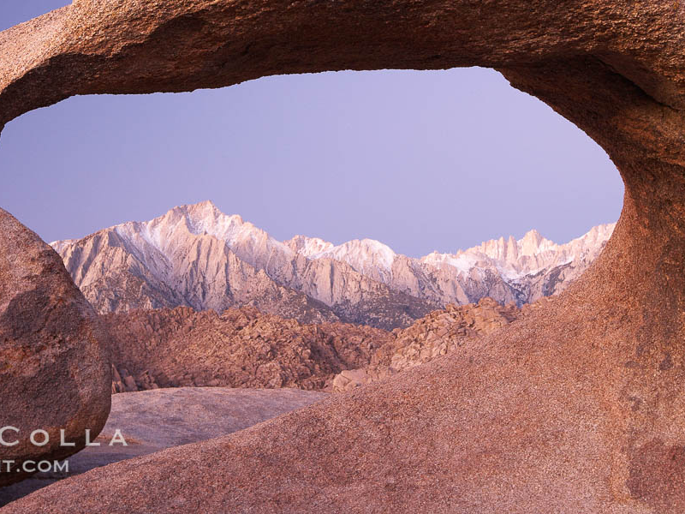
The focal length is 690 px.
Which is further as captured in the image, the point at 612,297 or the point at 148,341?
the point at 148,341

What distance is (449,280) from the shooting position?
1488 inches

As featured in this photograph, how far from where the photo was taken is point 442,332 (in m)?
12.9

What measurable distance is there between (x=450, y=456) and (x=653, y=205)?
1881 mm

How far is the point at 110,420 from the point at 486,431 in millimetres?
6383

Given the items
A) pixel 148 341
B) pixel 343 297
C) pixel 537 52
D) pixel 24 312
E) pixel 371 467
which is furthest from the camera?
pixel 343 297

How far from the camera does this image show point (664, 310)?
4301 millimetres

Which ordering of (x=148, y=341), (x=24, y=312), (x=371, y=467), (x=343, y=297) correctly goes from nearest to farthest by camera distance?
1. (x=371, y=467)
2. (x=24, y=312)
3. (x=148, y=341)
4. (x=343, y=297)

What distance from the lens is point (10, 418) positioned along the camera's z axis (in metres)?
4.62

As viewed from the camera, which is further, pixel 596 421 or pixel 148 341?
pixel 148 341

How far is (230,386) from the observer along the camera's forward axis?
14.1m

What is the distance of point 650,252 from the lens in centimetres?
433

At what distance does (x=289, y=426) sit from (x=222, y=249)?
28.9 meters

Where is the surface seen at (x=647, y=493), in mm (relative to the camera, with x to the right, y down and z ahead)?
(1675, 1300, 3841)

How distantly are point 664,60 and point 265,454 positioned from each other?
2909 mm

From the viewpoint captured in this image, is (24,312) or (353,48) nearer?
(353,48)

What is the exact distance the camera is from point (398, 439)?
168 inches

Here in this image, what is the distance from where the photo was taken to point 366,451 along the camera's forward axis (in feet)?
13.7

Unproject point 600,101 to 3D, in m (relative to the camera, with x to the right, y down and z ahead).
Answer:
(1.31, -0.79, 3.55)

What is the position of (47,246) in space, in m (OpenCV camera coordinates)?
(-2.21, -0.08, 5.13)

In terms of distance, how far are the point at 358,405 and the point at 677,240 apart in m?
2.18

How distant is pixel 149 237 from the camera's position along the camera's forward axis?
3388cm

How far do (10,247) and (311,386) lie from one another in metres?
9.46
